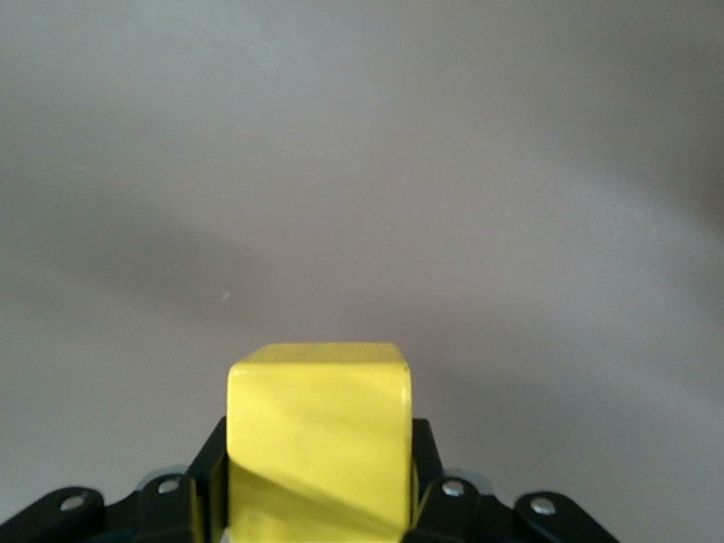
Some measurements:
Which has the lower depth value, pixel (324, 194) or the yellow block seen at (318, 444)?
the yellow block seen at (318, 444)
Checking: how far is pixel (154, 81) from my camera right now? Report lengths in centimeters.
approximately 31.4 centimeters
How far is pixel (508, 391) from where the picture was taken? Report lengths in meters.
approximately 0.339 meters
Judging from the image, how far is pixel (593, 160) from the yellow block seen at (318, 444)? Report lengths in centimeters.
approximately 26.2 centimeters
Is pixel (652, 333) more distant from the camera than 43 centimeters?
no
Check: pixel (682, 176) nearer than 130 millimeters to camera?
no
